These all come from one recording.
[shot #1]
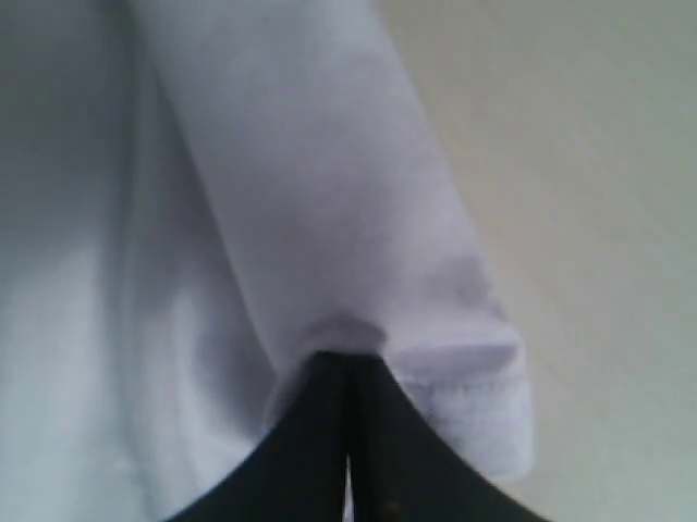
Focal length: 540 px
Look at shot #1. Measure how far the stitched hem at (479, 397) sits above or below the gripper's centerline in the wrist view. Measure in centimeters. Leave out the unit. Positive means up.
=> -1.4
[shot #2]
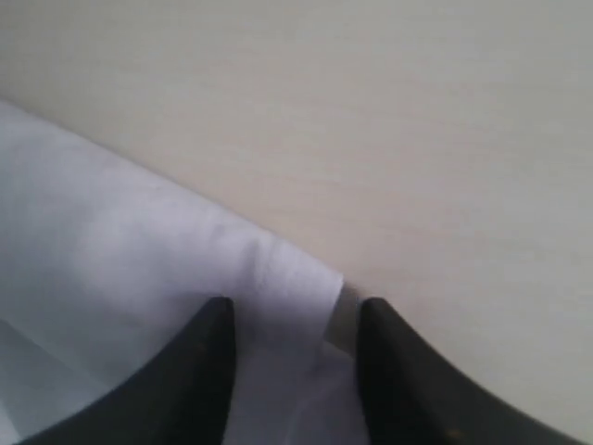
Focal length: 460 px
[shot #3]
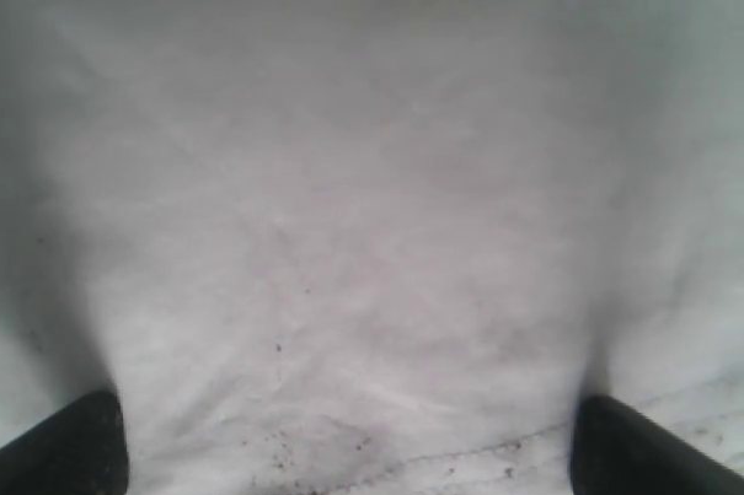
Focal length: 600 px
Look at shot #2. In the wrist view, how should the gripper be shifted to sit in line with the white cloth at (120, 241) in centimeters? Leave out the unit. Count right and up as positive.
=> -4.9, +1.6
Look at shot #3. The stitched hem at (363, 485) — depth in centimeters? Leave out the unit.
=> 12.1
